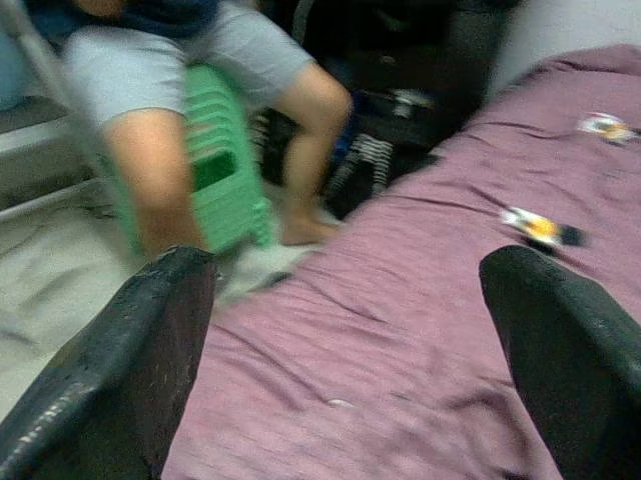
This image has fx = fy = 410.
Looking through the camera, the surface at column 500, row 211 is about 66.5 centimetres away.
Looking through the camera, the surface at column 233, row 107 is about 94.4 centimetres away.
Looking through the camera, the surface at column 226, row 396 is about 38.2 centimetres away.
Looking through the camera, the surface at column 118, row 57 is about 70.7 centimetres away.
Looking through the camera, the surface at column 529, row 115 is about 92.1 centimetres away.
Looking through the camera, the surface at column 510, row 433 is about 33.2 centimetres away.
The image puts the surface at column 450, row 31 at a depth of 93.6 centimetres.
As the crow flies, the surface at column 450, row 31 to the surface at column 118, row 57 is 70.5 centimetres.
